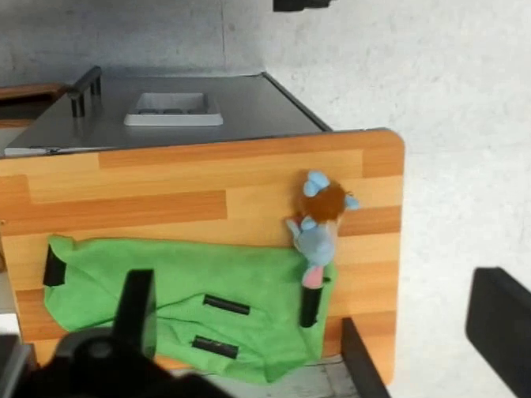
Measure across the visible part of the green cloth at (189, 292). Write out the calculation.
Physical size: about 12.4 cm
Edge pixels: (184, 361), (193, 243)
Size in the image = sqrt((193 - 184)^2 + (361 - 243)^2) = 118 px
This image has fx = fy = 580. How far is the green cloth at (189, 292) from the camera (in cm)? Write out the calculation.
Distance from the camera = focal length * physical size / size in the image = 580 * 12.4 / 118 = 60.9 cm
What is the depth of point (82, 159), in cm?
54.6
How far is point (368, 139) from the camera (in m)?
0.517
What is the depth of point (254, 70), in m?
1.013
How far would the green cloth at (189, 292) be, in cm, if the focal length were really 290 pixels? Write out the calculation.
Distance from the camera = focal length * physical size / size in the image = 290 * 12.4 / 118 = 30.5 cm
